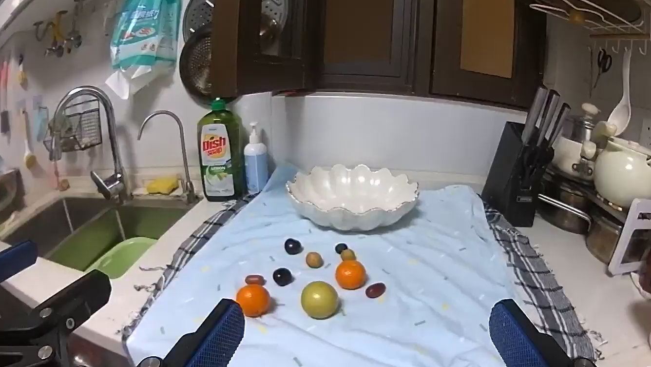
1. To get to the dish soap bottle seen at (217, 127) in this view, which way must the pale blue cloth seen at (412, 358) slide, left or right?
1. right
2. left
2
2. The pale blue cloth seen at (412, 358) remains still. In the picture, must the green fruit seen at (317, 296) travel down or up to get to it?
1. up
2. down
2
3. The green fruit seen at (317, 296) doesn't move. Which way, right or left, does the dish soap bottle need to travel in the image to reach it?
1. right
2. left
1
